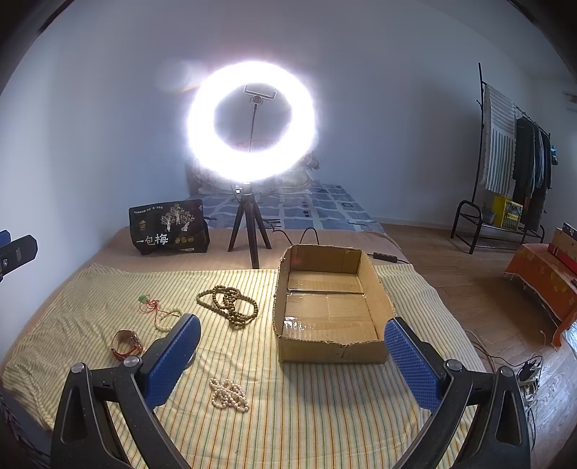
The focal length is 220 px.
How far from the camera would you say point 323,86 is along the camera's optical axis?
133.6 cm

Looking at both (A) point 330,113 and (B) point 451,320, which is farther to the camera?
(A) point 330,113

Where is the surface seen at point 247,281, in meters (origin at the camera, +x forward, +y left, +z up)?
(0.457, 0.091, -0.066)

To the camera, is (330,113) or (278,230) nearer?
(278,230)

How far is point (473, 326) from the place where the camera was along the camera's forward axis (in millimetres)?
695

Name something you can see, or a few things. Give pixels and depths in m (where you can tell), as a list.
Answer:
- lit ring light (252, 124)
- cardboard box (330, 310): 0.376 m

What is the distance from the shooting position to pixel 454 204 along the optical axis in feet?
5.54

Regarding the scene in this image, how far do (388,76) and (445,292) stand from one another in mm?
1638

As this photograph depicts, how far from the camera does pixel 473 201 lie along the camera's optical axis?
4.304ft

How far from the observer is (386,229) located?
66.80 inches

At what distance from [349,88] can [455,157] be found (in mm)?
1138

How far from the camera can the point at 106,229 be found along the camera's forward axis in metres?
0.58

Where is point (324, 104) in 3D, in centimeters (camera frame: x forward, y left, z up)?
(140.9, -26.0, 111.3)

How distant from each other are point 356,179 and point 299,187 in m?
0.68

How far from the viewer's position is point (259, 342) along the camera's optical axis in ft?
1.03

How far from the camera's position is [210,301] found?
15.48 inches

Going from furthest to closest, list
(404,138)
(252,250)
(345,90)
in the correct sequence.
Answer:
(404,138)
(345,90)
(252,250)

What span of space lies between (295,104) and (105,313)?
0.59 m
